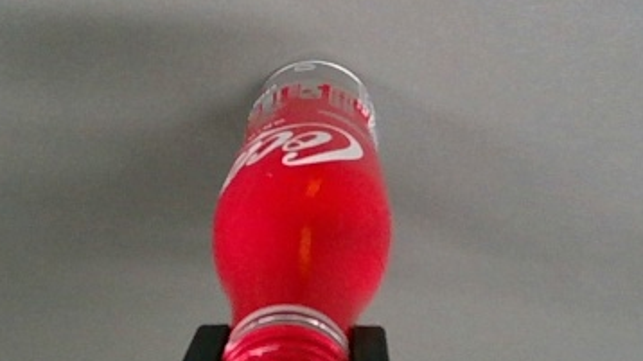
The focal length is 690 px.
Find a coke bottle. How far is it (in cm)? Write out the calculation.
Pixel: (302, 227)
Opposite edges: (218, 272), (383, 272)
Span in the image = 383 - 218 = 165 px
Real span ~ 4.1 cm
Depth = focal length * real span / span in the image = 690 * 4.1 / 165 = 17.1 cm
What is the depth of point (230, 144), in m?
0.296
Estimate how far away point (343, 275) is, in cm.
15.8
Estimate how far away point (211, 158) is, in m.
0.298
